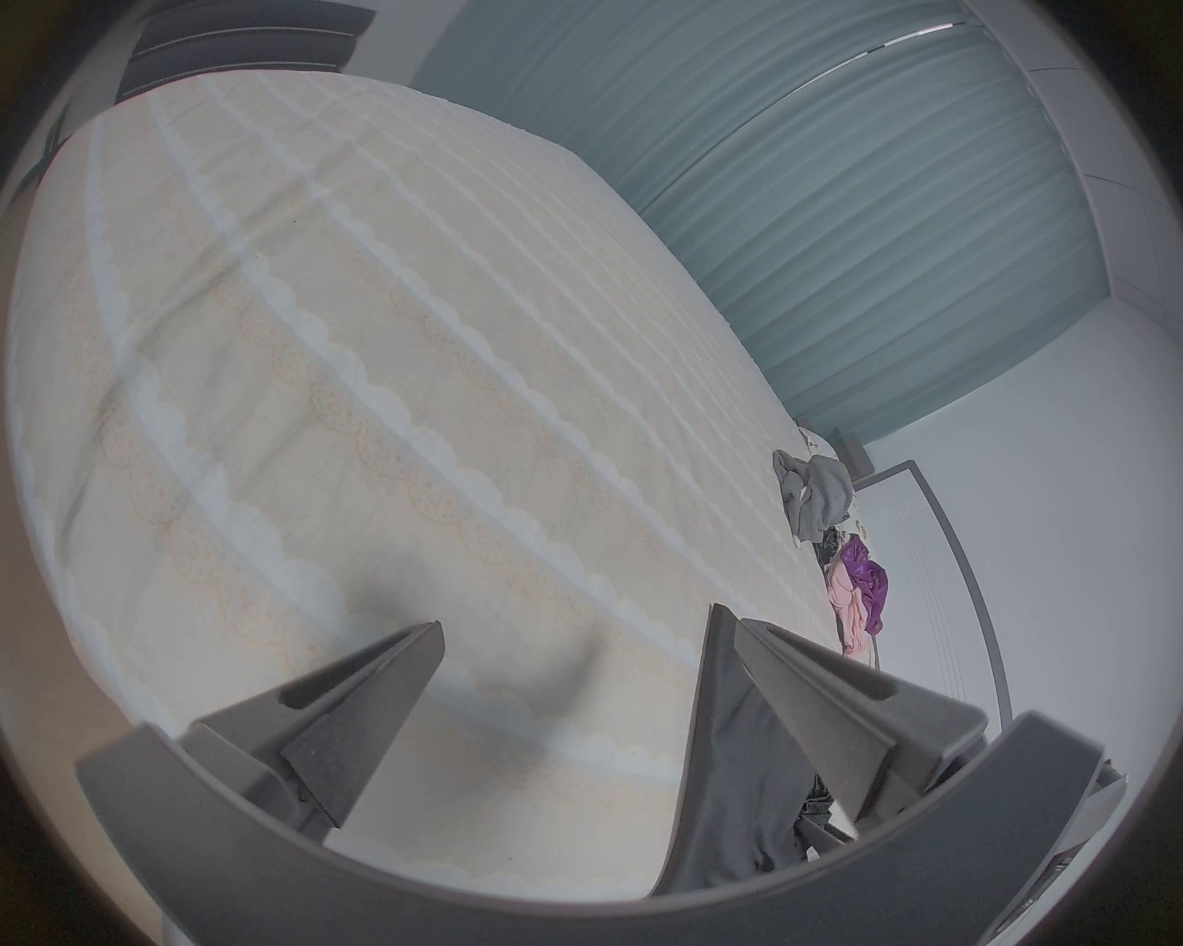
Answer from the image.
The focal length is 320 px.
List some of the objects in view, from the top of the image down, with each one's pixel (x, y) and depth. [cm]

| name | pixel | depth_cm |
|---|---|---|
| gray cloth | [817, 493] | 51.1 |
| black fabric | [825, 551] | 60.6 |
| purple cloth | [866, 575] | 55.5 |
| pink cloth | [847, 602] | 55.6 |

